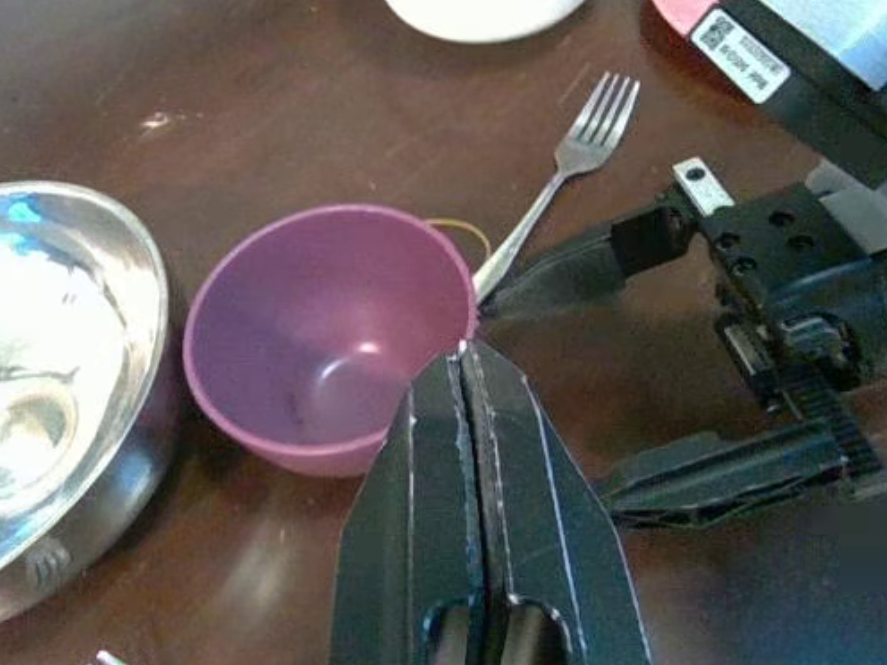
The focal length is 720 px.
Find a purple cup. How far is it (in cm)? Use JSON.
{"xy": [321, 317], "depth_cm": 28.8}
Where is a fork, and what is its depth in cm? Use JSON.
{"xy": [594, 133], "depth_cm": 35.6}
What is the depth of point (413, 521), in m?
0.073
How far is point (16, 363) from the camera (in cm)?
28.5
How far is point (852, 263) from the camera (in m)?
0.187
